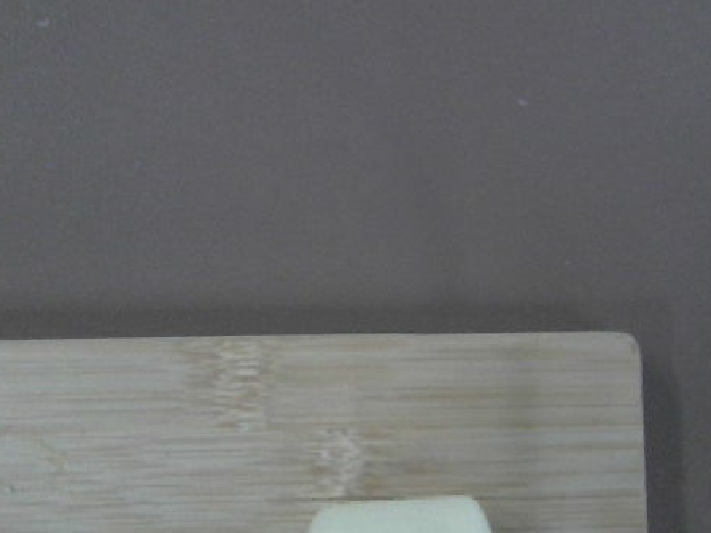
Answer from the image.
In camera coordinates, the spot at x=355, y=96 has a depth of 7.0 inches.
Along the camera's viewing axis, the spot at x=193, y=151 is 7.0 inches out.
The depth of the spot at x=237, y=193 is 7.0 inches.
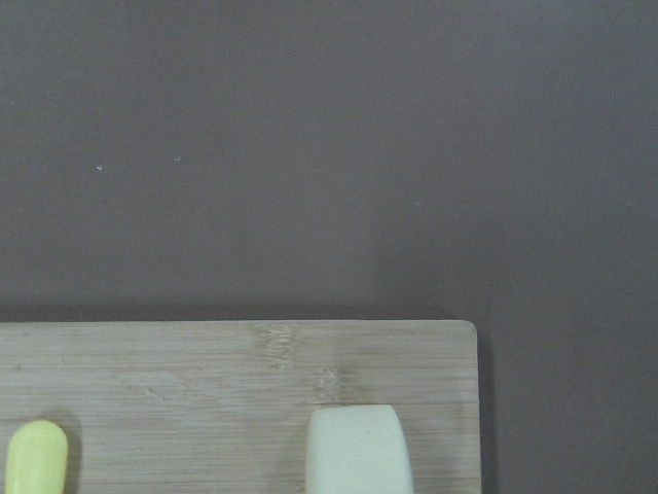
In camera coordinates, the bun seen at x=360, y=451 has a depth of 6.8 inches.
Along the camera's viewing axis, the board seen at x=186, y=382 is 7.8 inches out.
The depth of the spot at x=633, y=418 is 8.7 inches.
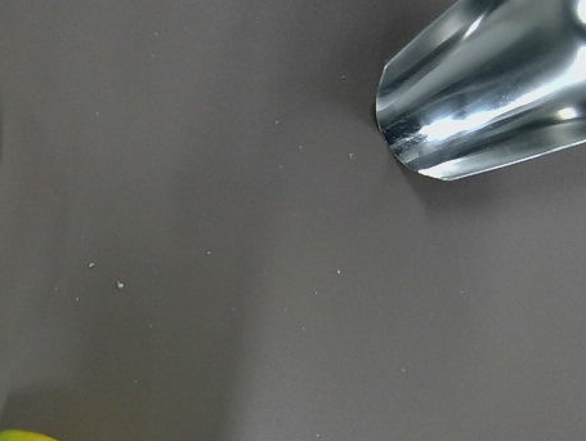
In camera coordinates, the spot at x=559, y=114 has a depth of 11.8 inches.
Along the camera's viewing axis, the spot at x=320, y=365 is 12.7 inches out.
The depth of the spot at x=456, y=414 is 12.8 inches.
